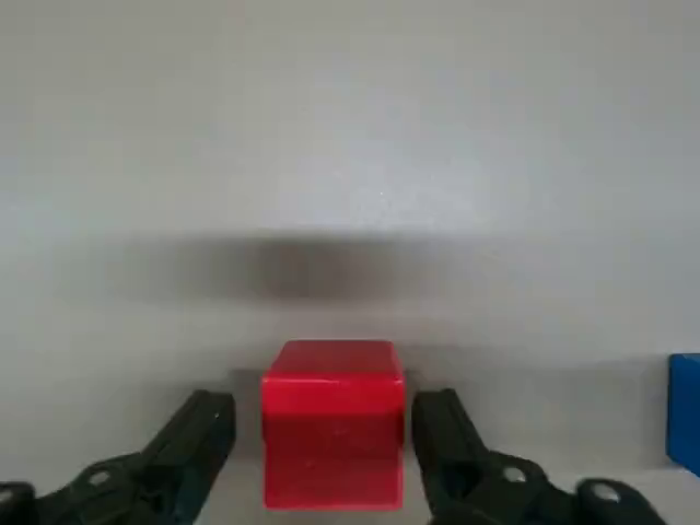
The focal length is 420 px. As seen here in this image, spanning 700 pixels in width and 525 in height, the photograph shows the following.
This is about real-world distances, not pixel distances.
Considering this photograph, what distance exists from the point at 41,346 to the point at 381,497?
0.16 meters

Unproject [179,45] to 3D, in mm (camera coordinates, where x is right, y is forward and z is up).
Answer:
(-74, 180, 95)

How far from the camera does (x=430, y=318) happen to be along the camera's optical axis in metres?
0.19

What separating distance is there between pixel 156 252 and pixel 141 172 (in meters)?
0.04

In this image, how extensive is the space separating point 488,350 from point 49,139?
21.4cm

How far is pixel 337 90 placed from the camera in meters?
0.18

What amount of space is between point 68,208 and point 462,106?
178mm

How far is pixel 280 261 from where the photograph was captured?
7.37 inches

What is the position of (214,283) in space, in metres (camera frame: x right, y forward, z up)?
(-0.061, 0.187, -0.007)

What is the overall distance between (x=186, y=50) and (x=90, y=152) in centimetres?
6.1

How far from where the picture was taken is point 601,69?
183mm

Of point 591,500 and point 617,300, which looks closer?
point 591,500

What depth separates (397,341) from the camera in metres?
0.19

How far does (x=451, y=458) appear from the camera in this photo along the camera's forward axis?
0.10 meters

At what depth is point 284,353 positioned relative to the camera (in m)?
0.17

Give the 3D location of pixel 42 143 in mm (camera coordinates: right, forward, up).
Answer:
(-135, 182, 54)

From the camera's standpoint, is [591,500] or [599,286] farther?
[599,286]

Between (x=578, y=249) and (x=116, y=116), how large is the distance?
21.1 cm

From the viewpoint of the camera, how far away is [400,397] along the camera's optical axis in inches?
5.63

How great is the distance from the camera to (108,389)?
0.19 meters
